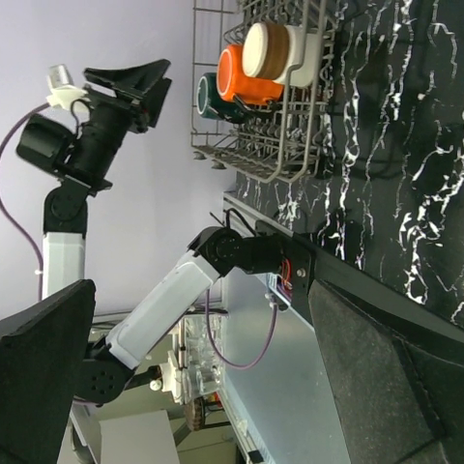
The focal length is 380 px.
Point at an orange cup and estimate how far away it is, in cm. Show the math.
Pixel: (254, 91)
Opposite edges: (219, 60), (265, 104)
Size in the image = √((265 − 219)² + (104 − 60)²) = 64 px
Physical size ≈ 10.0 cm
Depth = focal length × physical size / size in the image = 380 × 10.0 / 64 = 59.4 cm
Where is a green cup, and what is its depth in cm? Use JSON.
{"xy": [216, 108], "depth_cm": 67.6}
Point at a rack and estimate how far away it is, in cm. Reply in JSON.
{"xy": [282, 147], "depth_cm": 42.9}
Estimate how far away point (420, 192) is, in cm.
36.7
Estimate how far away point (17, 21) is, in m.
0.690
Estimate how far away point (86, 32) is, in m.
0.724
